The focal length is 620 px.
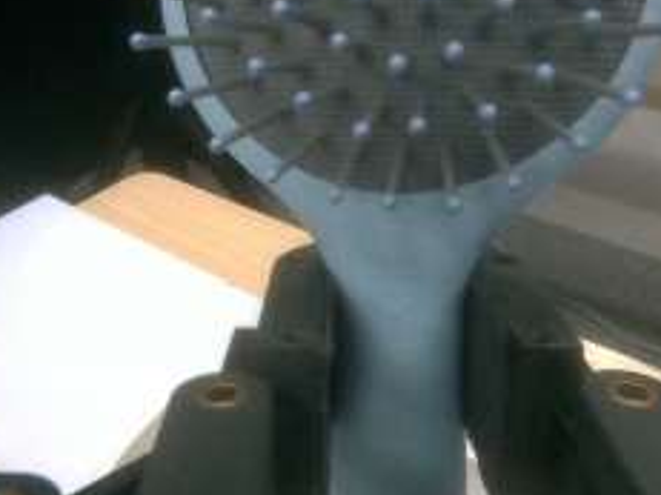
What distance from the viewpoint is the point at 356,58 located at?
83mm

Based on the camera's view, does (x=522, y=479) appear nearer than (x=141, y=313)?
Yes

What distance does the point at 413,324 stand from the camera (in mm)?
90

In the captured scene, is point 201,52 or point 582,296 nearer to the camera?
point 201,52

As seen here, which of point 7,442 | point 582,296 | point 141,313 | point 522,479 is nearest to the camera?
point 522,479

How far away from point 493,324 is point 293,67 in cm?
4.3

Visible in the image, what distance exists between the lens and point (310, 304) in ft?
0.283

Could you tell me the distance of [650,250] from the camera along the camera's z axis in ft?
5.005

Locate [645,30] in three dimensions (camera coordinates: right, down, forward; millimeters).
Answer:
(37, -26, 72)

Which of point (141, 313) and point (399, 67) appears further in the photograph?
point (141, 313)

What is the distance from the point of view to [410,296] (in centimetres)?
8.9

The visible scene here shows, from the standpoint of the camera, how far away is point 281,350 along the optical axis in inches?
2.99

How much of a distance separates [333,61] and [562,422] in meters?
0.054

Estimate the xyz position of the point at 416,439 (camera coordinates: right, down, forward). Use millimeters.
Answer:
(13, 28, 91)

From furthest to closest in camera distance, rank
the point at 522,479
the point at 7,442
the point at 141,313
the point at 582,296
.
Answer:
the point at 582,296 → the point at 141,313 → the point at 7,442 → the point at 522,479

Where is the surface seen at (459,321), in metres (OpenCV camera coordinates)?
(0.019, 0.011, 0.092)

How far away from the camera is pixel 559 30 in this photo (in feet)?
0.252

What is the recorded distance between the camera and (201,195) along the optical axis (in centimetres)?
53.9

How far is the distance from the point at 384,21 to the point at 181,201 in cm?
46.9

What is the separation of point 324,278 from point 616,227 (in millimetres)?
1682

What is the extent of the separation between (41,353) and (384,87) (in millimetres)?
350

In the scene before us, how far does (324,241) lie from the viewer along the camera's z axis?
0.091m

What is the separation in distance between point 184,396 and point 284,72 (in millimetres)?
44
